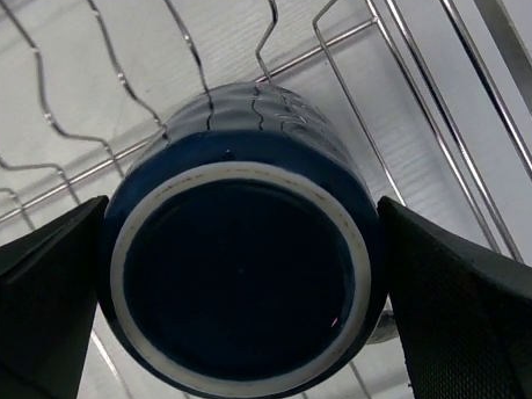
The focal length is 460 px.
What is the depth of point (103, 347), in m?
0.28
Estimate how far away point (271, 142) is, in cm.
10.7
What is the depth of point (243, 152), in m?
0.11
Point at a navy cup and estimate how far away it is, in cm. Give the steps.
Position in the image: (242, 273)
Edges: (135, 162), (363, 344)
Apparent size = √((363 − 135)² + (344 − 162)²) = 292 px
Physical size ≈ 7.3 cm
Depth = focal length × physical size ÷ apparent size = 460 × 7.3 ÷ 292 = 11.5 cm
